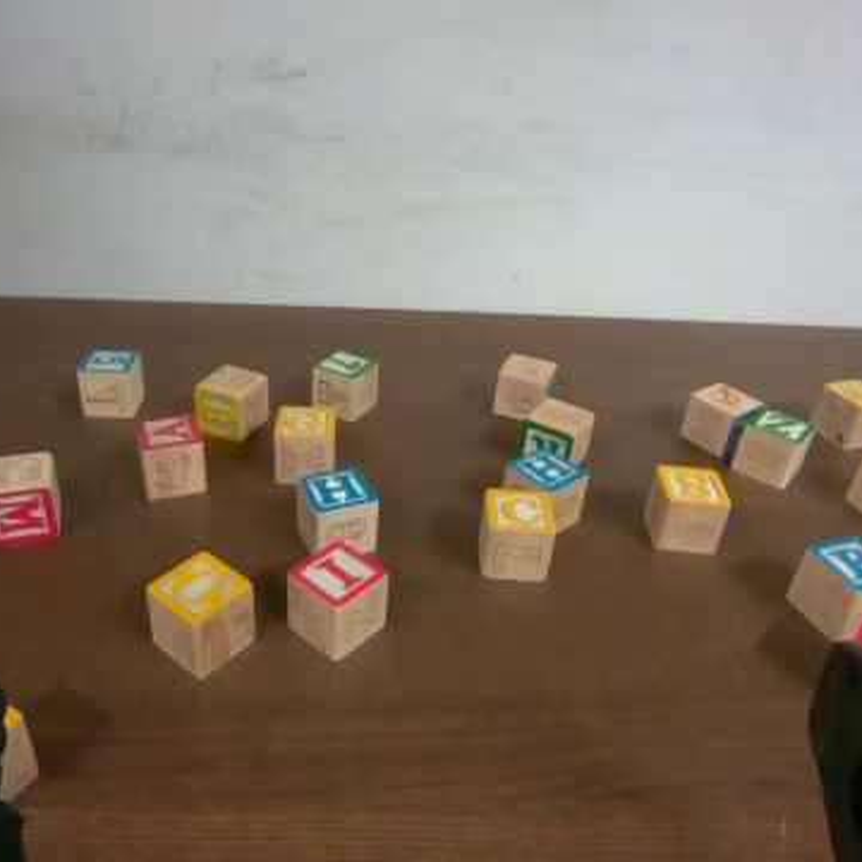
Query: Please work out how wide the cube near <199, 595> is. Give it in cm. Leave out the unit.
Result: 4.3
